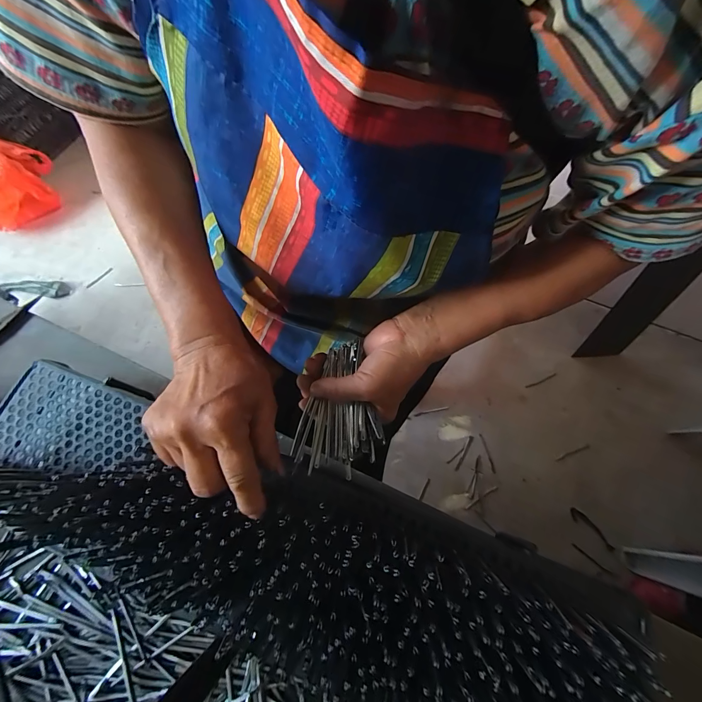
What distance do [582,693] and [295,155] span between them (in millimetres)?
368

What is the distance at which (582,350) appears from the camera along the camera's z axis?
947mm

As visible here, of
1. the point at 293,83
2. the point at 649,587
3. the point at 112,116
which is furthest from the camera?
the point at 649,587

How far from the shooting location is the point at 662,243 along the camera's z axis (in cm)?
24.7

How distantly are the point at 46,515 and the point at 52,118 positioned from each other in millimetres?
1812

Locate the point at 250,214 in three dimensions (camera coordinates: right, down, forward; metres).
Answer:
(-0.074, -0.100, 0.234)

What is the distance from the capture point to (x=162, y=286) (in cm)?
25.6

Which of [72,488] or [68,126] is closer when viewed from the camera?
[72,488]

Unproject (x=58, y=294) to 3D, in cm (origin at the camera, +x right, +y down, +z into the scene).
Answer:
(-101.8, -19.6, 111.6)

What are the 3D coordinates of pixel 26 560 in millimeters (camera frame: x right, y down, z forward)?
(-349, 226, 345)

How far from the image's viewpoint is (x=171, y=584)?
0.229 meters

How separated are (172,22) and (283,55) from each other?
0.223 ft

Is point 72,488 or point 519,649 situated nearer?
point 519,649

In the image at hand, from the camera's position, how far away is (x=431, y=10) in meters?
0.131

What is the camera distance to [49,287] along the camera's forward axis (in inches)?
44.52

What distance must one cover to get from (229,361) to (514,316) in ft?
0.813

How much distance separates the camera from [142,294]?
1136 millimetres

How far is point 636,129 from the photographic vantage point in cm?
16.6

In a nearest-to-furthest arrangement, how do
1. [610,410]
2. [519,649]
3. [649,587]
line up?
1. [519,649]
2. [649,587]
3. [610,410]

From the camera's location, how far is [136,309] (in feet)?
3.638

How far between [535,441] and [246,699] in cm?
87.1

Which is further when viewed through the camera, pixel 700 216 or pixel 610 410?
pixel 610 410

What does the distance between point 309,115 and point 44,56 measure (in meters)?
0.190
